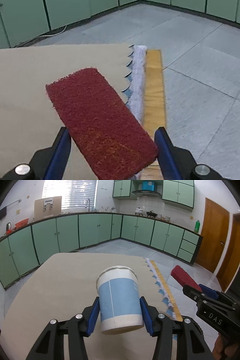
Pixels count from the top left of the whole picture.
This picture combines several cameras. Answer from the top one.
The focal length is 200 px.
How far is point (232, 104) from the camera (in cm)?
92.5
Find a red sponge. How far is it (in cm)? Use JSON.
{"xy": [101, 123], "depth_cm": 11.9}
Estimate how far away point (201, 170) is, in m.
0.072
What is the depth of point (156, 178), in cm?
20.3
